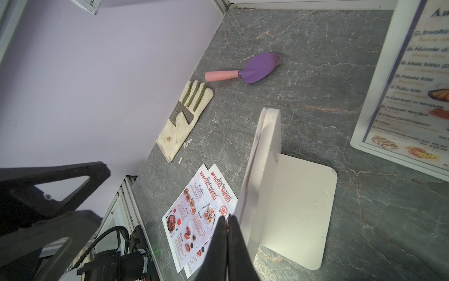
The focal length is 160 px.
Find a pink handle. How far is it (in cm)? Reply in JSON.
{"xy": [225, 74], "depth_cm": 42.9}
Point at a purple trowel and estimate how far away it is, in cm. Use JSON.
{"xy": [261, 64], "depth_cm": 38.0}
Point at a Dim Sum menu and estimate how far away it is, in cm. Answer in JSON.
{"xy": [409, 125], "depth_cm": 16.4}
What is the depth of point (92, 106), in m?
0.459
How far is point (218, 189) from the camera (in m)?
0.369
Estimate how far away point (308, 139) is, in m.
0.288
